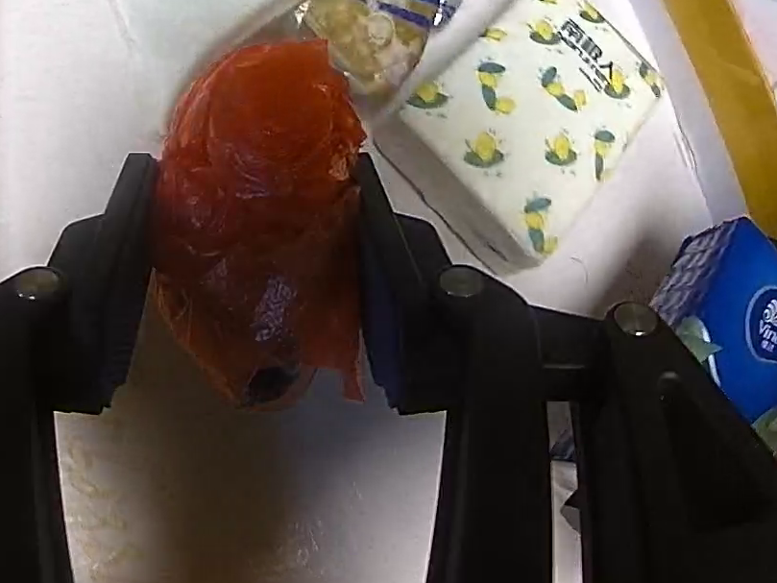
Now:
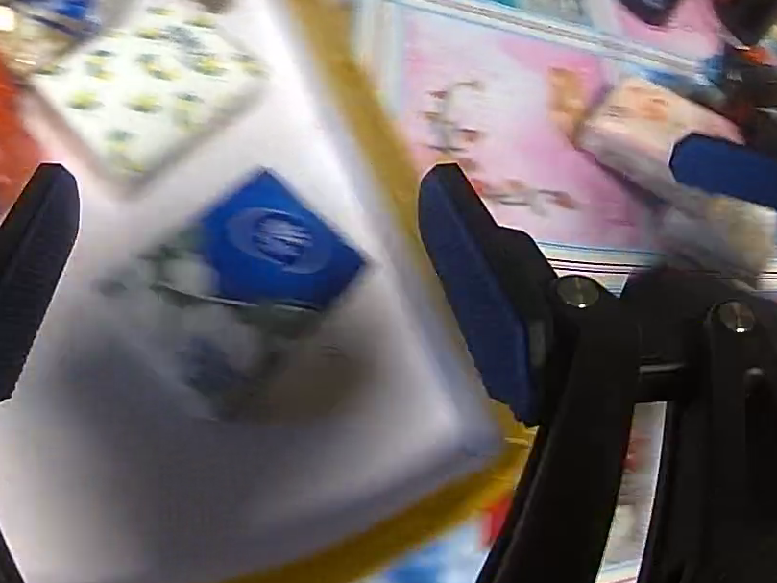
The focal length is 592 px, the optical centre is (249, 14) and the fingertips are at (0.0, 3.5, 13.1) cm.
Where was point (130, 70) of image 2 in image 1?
[530, 96]
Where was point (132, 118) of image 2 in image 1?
[546, 175]
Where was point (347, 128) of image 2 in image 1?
[728, 157]
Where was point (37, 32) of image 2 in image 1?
[388, 29]
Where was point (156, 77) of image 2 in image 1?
[563, 105]
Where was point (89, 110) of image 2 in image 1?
[492, 166]
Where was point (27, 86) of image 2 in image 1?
[389, 123]
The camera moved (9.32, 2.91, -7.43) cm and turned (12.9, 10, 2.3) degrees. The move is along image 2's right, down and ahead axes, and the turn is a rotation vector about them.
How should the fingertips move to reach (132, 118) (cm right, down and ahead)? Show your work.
In image 1: (546, 175)
Lens distortion: too large to triangulate
Depth by eye ~ 20.1 cm
Right of the camera = (x - centre x) * depth / focal length = (132 - 249) * 20.1 / 592 = -4.0 cm
Down from the camera = (y - centre y) * depth / focal length = (118 - 14) * 20.1 / 592 = 3.5 cm
From the fingertips = (right, down, depth) - fingertips = (-4.0, 3.5, 20.1) - (0.0, 3.5, 13.1) = (-4.0, 0.0, 7.0) cm
Is that point where the fingertips would close? no
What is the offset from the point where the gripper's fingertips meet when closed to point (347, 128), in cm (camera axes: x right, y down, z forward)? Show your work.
In image 1: (728, 157)
Lens distortion: too large to triangulate
Depth by eye ~ 22.9 cm
Right of the camera = (x - centre x) * depth / focal length = (347 - 249) * 22.9 / 592 = 3.8 cm
Down from the camera = (y - centre y) * depth / focal length = (128 - 14) * 22.9 / 592 = 4.4 cm
From the fingertips = (right, down, depth) - fingertips = (3.8, 4.4, 22.9) - (0.0, 3.5, 13.1) = (3.8, 0.9, 9.8) cm
Is that point where the fingertips would close? no
